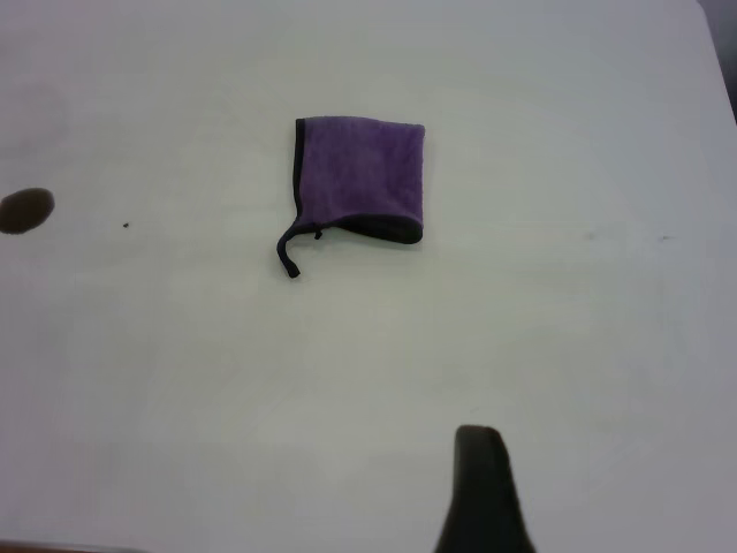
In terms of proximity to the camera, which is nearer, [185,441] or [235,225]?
[185,441]

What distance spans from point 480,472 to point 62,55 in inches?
26.49

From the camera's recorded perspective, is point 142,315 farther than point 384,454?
Yes

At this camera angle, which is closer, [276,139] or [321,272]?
[321,272]

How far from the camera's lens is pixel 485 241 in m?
0.565

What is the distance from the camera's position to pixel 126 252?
0.553m

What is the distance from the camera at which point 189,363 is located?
506 mm

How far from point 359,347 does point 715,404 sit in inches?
9.98

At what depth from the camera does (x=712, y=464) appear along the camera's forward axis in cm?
47.5

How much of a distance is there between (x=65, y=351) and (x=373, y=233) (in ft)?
0.806

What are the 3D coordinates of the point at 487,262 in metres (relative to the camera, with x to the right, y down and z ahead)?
(0.099, -0.016, 0.555)

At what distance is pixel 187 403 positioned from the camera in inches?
19.33

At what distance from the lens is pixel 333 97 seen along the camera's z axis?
64.1 centimetres

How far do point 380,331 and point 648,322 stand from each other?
202 millimetres

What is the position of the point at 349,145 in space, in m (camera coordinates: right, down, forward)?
(-0.011, -0.116, 0.595)

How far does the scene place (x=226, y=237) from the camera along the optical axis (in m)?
0.562

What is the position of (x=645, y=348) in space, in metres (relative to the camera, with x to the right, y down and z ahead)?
(0.208, 0.049, 0.518)

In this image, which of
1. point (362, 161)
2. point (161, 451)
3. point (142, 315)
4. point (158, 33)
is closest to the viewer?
point (161, 451)

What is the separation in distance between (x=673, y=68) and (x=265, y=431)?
504mm

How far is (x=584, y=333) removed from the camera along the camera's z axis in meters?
0.524

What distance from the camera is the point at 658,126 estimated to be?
62.8 centimetres

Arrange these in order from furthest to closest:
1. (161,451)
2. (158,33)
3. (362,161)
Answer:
(158,33)
(362,161)
(161,451)

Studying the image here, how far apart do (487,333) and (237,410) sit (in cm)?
19.0
